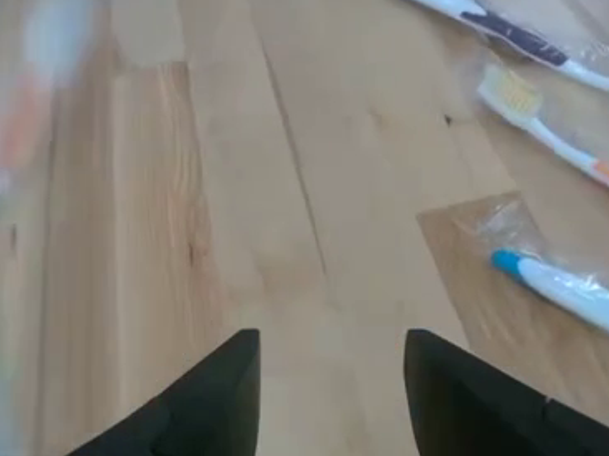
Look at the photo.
Input: The surface at 216,176 is how far from the camera? (Unit: cm) No need to be exact.
Output: 26
Input: i need the depth for the surface at 213,365
(Unit: cm) No need to be exact.
Output: 8
Input: If I'm looking through this camera, how far away is the surface at 545,68? (Unit: cm) No need to be exact.
Output: 28
Input: In this picture, how far from the camera is the surface at 372,72? (Unit: cm) No need to be exact.
Output: 29
Input: Give the depth of the surface at 437,441 relative to the camera. (Unit: cm) No need to be exact.
Output: 9
Input: How much distance separates the camera from the surface at 329,166? (Unit: cm) No need to be exact.
Output: 25
